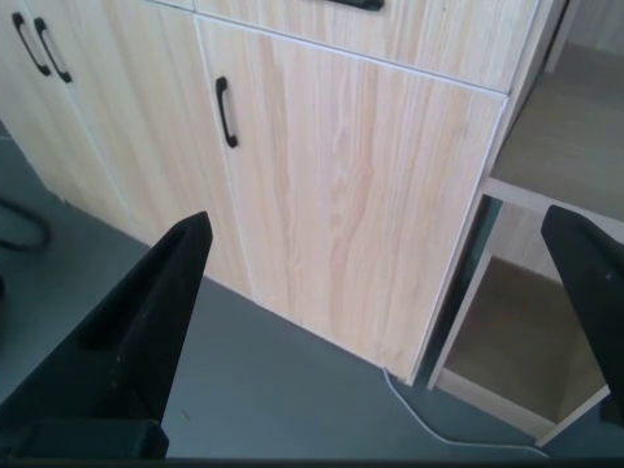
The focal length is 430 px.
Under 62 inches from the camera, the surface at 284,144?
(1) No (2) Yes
(2) Yes
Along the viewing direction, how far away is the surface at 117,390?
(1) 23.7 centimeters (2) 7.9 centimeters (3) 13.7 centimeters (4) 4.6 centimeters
(2) 7.9 centimeters
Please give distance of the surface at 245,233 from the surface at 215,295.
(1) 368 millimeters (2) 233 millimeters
(1) 368 millimeters
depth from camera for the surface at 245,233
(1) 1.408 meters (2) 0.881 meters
(2) 0.881 meters
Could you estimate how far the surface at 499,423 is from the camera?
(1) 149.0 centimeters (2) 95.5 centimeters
(2) 95.5 centimeters
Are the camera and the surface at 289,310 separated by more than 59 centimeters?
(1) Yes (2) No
(1) Yes
